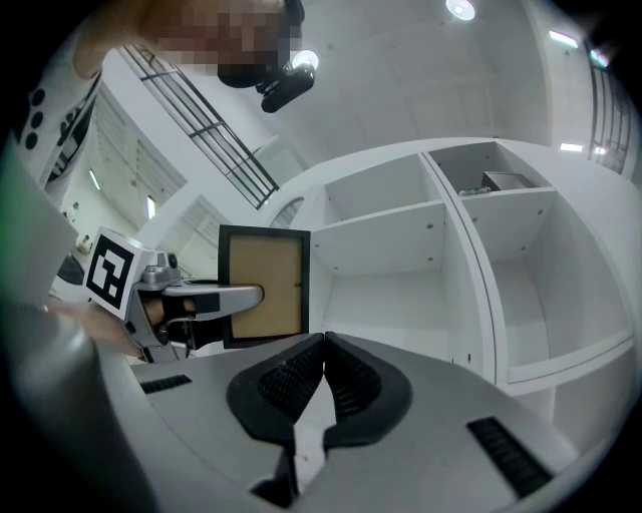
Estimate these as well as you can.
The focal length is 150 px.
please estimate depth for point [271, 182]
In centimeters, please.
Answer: I'd estimate 273.6 centimeters.
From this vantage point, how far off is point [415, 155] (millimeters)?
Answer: Around 434 millimeters.
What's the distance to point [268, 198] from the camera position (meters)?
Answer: Close to 2.683 meters.
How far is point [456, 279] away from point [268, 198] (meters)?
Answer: Just about 3.002 meters.
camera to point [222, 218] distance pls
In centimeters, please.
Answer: It's roughly 182.8 centimeters from the lens.
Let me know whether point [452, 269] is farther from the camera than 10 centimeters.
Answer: Yes.
